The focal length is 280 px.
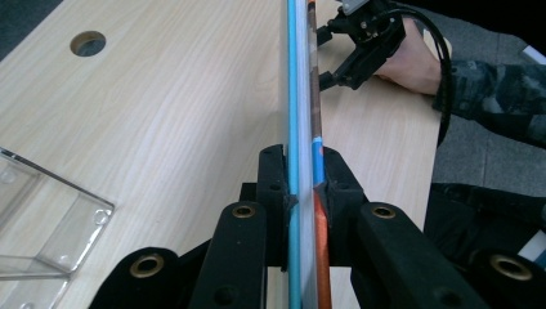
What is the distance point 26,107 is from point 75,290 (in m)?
0.246

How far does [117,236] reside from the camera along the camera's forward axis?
1.017 ft

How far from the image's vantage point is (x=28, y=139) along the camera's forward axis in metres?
0.346

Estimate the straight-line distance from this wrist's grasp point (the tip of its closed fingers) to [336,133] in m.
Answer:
0.280

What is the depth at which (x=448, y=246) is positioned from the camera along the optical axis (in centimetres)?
37.0

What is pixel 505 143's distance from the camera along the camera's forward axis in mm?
1199

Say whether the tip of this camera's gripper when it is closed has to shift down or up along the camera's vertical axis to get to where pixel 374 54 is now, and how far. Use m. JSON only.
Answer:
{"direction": "up", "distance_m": 0.125}

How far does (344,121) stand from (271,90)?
0.367 ft

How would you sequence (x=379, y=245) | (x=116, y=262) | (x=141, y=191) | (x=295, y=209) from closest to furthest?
(x=379, y=245) < (x=295, y=209) < (x=116, y=262) < (x=141, y=191)

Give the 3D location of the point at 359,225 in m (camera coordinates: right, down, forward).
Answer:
(0.022, 0.018, 0.072)

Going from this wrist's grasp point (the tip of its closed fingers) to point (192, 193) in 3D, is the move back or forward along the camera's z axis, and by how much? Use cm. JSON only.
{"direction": "forward", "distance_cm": 22.0}

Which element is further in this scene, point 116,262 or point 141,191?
point 141,191

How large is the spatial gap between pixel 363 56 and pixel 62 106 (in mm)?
392

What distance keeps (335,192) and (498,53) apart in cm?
178.3

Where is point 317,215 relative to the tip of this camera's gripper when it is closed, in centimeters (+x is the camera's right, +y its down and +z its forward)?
(0.3, 1.0, -3.4)

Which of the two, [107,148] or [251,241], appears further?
[107,148]

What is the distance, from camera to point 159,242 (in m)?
0.310

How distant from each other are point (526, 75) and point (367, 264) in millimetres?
397

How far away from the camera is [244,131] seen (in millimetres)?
371

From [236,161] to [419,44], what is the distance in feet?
0.899

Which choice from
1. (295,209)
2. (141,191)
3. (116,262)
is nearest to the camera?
(295,209)

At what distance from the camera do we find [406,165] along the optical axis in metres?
0.370

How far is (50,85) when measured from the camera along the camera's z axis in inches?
14.86

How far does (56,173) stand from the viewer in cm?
33.3

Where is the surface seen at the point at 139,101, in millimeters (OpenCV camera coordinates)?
(-181, -73, 377)

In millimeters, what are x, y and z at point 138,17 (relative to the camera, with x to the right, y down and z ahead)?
(-210, -214, 433)
